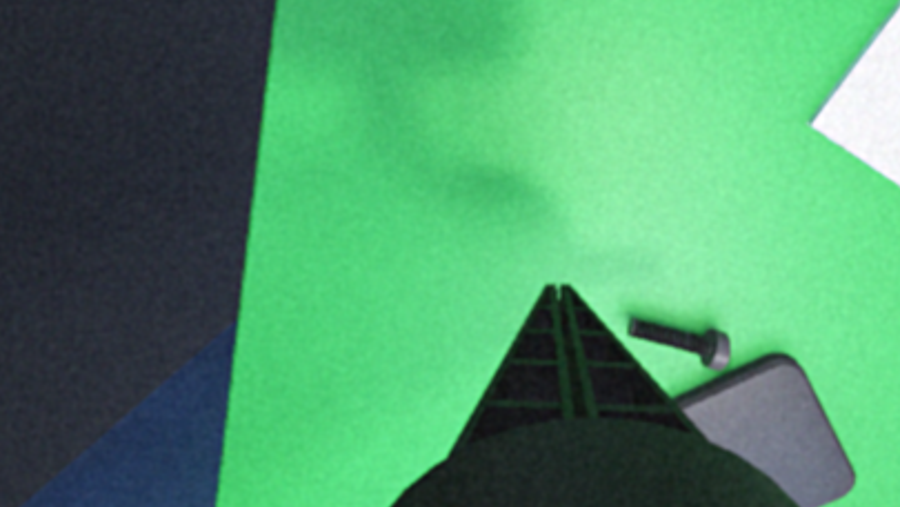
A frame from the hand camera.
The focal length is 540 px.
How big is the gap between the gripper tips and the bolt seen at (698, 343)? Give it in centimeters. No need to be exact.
Approximately 7 centimeters.

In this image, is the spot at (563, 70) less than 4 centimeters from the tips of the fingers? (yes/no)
No.

